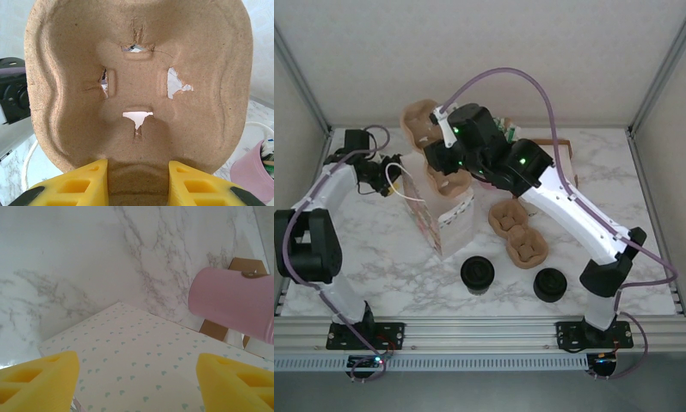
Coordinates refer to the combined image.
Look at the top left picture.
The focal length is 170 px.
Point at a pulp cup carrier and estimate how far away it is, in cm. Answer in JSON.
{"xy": [137, 86], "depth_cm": 11.7}
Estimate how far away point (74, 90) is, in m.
0.090
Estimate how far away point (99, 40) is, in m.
0.099
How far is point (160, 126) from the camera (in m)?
0.110
